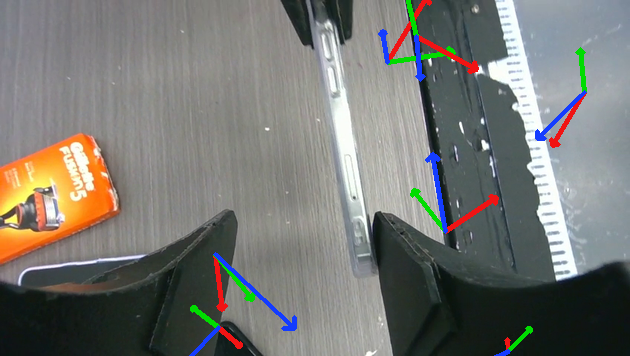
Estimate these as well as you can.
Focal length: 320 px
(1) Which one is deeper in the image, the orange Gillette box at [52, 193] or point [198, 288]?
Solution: orange Gillette box at [52, 193]
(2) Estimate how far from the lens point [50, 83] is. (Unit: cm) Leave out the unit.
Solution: 40.1
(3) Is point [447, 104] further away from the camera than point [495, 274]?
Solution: yes
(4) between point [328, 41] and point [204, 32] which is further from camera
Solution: point [204, 32]
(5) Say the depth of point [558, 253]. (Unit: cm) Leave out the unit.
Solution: 35.6
